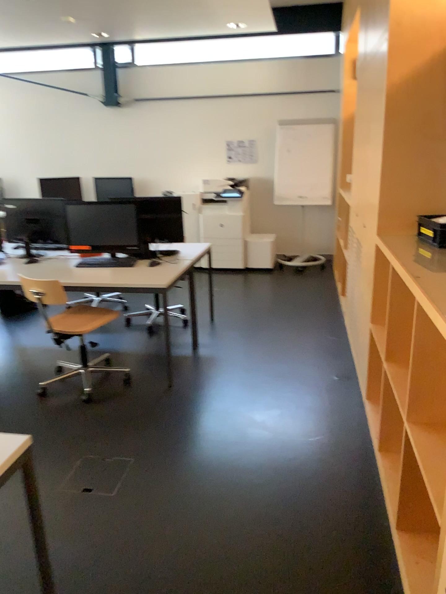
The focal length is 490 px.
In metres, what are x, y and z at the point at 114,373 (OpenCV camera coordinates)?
(-0.74, 0.57, 3.38)

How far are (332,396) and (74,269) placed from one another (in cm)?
193

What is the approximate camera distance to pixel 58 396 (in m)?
3.11

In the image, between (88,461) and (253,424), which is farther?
(253,424)

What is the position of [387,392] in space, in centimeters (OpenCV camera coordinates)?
(66, 40, 196)

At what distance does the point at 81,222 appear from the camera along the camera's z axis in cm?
366

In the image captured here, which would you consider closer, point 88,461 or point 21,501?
point 21,501

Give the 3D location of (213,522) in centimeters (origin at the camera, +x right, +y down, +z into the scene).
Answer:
(-4, 100, 212)

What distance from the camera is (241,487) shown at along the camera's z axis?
7.64 ft

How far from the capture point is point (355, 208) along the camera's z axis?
2.91 meters

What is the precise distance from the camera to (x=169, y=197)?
13.1 feet

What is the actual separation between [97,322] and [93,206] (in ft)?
3.02

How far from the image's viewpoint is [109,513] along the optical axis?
7.17ft

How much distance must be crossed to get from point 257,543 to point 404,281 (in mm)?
1196

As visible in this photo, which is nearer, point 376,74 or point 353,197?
point 376,74

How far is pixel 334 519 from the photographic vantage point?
210cm

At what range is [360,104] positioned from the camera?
103 inches

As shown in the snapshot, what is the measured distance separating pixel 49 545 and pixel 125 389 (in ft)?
4.29

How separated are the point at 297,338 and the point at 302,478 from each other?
183cm

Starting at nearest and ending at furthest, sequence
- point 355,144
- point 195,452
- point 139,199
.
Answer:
point 195,452 < point 355,144 < point 139,199

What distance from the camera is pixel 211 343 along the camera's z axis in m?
3.99

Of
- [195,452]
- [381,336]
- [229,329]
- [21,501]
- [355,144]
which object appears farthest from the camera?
[229,329]

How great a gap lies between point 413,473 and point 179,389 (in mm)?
1730
